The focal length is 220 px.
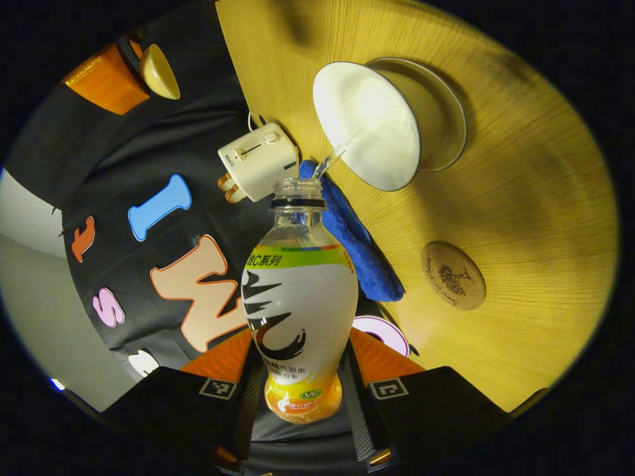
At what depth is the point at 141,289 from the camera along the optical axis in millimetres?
590

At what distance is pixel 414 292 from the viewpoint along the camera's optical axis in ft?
1.096

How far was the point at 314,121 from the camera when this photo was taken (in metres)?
0.283

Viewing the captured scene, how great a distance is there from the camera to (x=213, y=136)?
0.713 meters

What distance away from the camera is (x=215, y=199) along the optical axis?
0.667 metres

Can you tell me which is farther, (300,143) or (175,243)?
(175,243)

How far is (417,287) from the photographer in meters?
0.317

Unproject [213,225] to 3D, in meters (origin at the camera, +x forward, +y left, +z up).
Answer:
(0.656, 0.352, 0.049)

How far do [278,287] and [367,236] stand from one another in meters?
0.315

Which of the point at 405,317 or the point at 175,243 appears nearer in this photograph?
the point at 405,317

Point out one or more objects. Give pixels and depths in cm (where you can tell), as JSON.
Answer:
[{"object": "round cork coaster", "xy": [453, 275], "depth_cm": 19.5}, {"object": "white teacup", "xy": [363, 125]}, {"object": "water bottle", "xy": [301, 297]}]

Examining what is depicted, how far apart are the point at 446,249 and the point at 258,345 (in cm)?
19.7

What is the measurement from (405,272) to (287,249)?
0.289m

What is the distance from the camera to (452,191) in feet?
0.474

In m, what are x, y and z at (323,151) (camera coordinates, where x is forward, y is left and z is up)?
(0.332, -0.013, 0.168)

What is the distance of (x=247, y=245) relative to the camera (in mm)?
651

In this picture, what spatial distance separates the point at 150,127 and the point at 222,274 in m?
0.967
